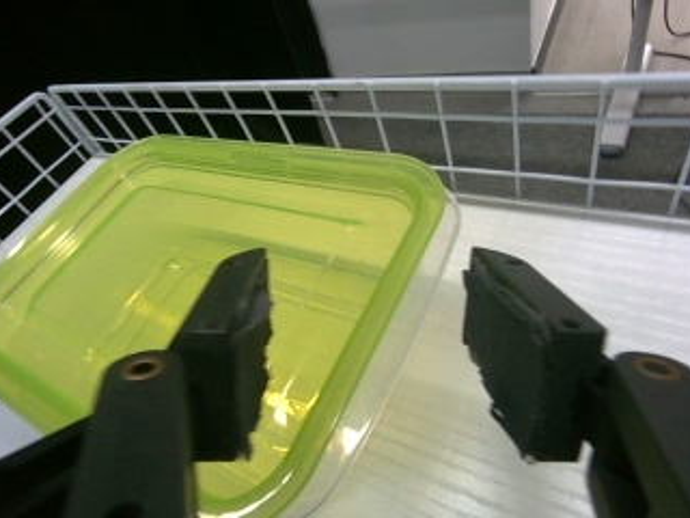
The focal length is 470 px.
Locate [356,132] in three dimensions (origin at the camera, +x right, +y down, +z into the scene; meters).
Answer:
(0.042, -0.456, 1.696)

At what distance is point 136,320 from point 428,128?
153.9 cm

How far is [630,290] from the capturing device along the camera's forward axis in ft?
0.48

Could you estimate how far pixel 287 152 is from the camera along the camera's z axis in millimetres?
162

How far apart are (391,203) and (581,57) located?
1690 mm

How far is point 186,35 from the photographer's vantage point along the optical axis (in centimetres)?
124.8

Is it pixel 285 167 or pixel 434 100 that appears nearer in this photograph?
pixel 285 167

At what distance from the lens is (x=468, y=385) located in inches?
5.56

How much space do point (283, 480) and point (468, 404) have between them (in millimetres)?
68

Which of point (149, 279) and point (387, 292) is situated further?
point (149, 279)

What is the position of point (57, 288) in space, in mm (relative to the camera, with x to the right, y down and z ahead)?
(-110, 11, 174)

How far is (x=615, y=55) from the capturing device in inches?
58.50

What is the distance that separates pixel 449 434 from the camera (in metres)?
0.13

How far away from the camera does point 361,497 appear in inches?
5.08

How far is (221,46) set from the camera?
4.195 ft

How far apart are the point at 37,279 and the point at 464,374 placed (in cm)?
15.8

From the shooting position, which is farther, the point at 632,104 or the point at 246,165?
the point at 632,104
